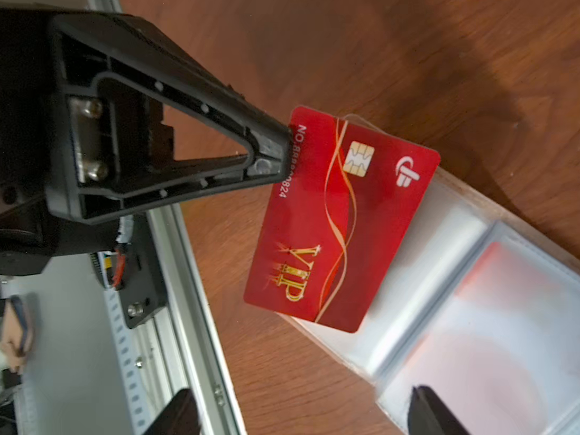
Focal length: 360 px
[INFO] fingertip-to-red circle at x=479, y=386 lateral offset (cm; positive means right): 8
[INFO] TCP to the red circle at x=479, y=386 along tool axis (cm): 4
